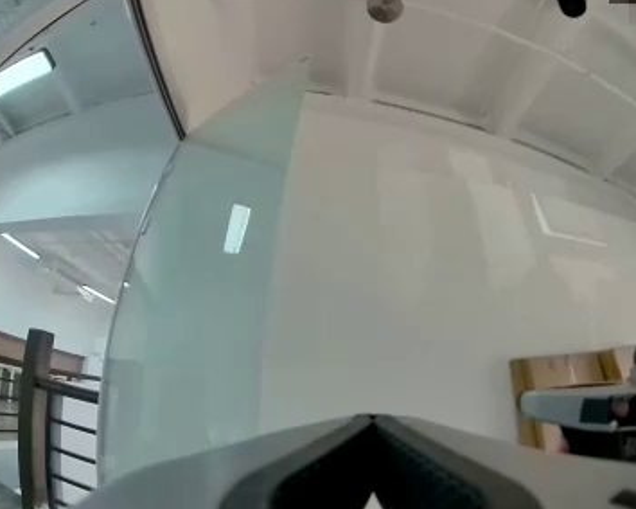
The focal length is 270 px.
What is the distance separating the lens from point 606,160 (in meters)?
2.037

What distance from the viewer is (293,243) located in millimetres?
1536

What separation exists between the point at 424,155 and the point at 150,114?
2557 mm

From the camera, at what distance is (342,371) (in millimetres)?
1197

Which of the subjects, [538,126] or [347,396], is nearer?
[347,396]

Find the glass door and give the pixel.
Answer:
[191, 346]

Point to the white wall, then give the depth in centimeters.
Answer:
[485, 254], 149.5 centimeters

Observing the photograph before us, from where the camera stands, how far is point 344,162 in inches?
73.98

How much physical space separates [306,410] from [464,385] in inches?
31.22

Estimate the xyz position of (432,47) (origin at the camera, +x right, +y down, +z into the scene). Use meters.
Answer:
(0.889, -1.819, 1.919)

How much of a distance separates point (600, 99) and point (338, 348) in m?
3.407

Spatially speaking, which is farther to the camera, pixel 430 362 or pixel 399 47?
pixel 399 47

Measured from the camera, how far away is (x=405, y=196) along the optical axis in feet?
5.601

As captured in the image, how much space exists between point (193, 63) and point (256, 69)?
130.4cm

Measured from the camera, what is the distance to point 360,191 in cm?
173.4

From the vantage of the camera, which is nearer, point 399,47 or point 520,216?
point 520,216

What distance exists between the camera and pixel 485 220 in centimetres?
163.0

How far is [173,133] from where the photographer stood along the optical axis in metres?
1.405

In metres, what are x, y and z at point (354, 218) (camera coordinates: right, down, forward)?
(0.217, -0.219, 1.621)
